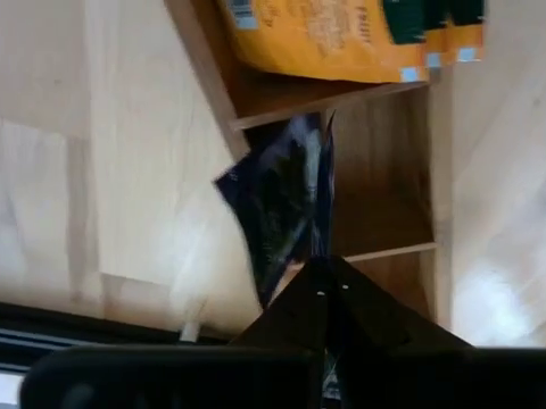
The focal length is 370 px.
**Question:** How far does the surface at [71, 305] lie from the point of view of this shot?
**Answer:** 28.4 centimeters

**Question:** What's the depth to the surface at [57, 143]?
**Answer:** 19.3 centimeters

**Question:** Which one is less deep in the scene, the surface at [218, 174] or the surface at [105, 256]?
**Answer:** the surface at [218, 174]

**Question:** What depth would a depth sensor at the camera report for the surface at [463, 160]?
**Answer:** 18.4 centimeters

**Question:** Length of the straight line joining the surface at [218, 174] and the surface at [71, 305]?
**Answer:** 17.6 centimeters

**Question:** The surface at [371, 111] is how far from the camera?
**Answer:** 16.8 centimeters

